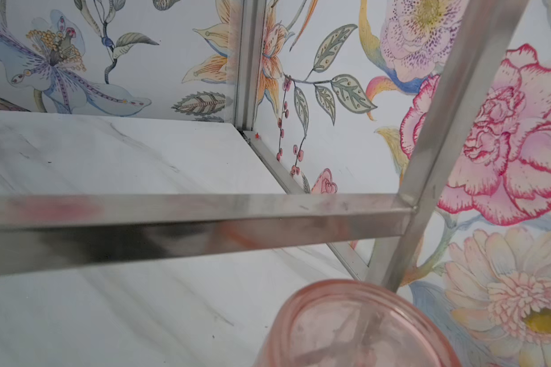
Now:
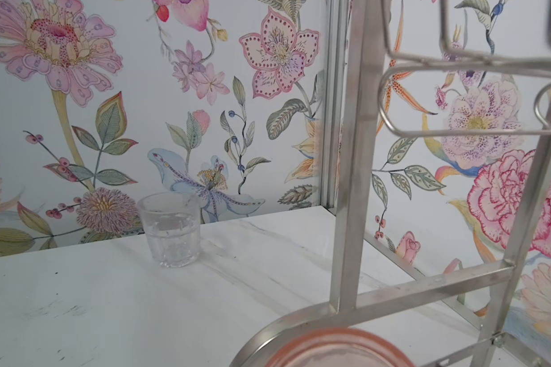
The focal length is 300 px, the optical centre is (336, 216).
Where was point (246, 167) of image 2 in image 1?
[117, 43]
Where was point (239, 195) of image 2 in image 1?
[107, 86]
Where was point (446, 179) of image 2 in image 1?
[379, 97]
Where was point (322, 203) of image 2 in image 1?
[237, 122]
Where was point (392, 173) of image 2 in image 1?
[317, 86]
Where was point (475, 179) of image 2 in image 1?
[415, 97]
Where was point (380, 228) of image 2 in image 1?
[297, 162]
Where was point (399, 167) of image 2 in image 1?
[325, 76]
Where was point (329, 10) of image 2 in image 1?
out of view
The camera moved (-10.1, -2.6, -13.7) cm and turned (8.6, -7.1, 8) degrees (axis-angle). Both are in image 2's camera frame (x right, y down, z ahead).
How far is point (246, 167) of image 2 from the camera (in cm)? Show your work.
In image 1: (117, 43)
Lens distortion: small, but non-square pixels can throw off triangulation
Estimated depth ≈ 65.5 cm
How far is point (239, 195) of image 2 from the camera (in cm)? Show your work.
In image 1: (107, 86)
Lens distortion: small, but non-square pixels can throw off triangulation
Estimated depth ≈ 67.2 cm
